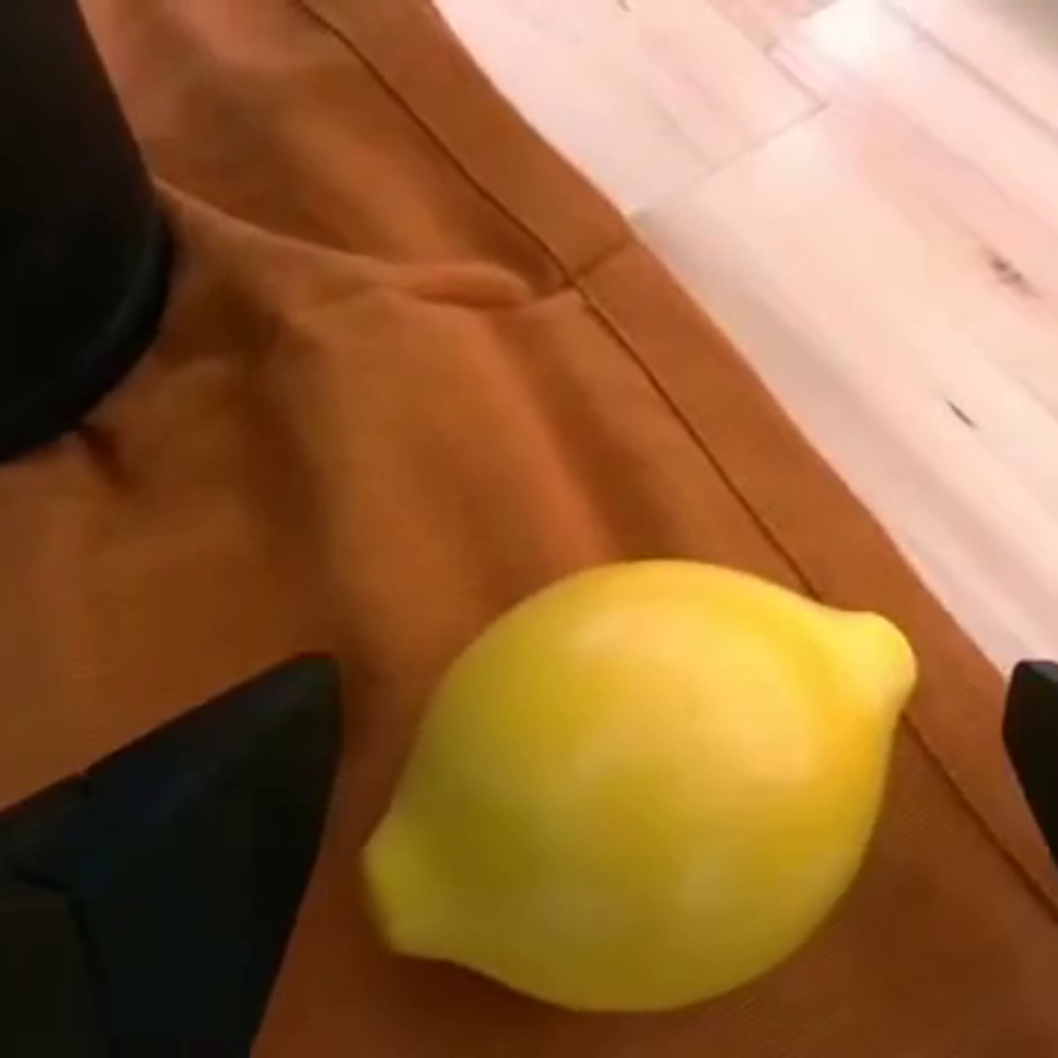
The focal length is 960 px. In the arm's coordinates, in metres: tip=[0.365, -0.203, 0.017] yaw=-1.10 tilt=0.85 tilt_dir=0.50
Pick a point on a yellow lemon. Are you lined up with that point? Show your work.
Yellow lemon: at (615, 850)
Going straight down, the gripper lands at: (661, 700)
Error right in the picture: about -0.006 m
Error up in the picture: about -0.019 m
Picture right, in the arm's axes = (cos(yaw), sin(yaw)) = (cos(-1.10), sin(-1.10)) = (0.454, -0.891)
Picture up, in the arm's axes = (-sin(yaw), cos(yaw)) = (0.891, 0.454)
Move = error right * picture right + error up * picture up = -0.006 * (0.454, -0.891) + (-0.019) * (0.891, 0.454) = (-0.020, -0.003) m
New position = tip + move = (0.365, -0.203) + (-0.020, -0.003) = (0.345, -0.206) m
Length of the move = sqrt((-0.020)^2 + (-0.003)^2) = 0.02022 m
Lined up (within 0.02 m)? 0.02022 >= 0.02, so no
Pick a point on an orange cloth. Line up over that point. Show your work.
Orange cloth: at (439, 412)
Going straight down, the gripper lands at: (661, 700)
Error right in the picture: about -0.030 m
Error up in the picture: about 0.043 m
Picture right, in the arm's axes = (cos(yaw), sin(yaw)) = (cos(-1.10), sin(-1.10)) = (0.454, -0.891)
Picture up, in the arm's axes = (-sin(yaw), cos(yaw)) = (0.891, 0.454)
Move = error right * picture right + error up * picture up = -0.030 * (0.454, -0.891) + 0.043 * (0.891, 0.454) = (0.025, 0.046) m
New position = tip + move = (0.365, -0.203) + (0.025, 0.046) = (0.390, -0.157) m
Length of the move = sqrt(0.025^2 + 0.046^2) = 0.052 m
Lined up already (within 0.02 m)? 0.052 >= 0.02, so no
